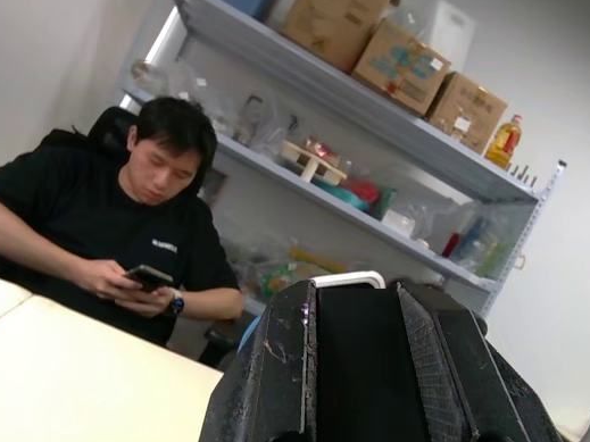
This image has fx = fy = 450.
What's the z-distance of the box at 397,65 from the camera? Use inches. 55.3
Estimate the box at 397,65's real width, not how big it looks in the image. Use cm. 25.8
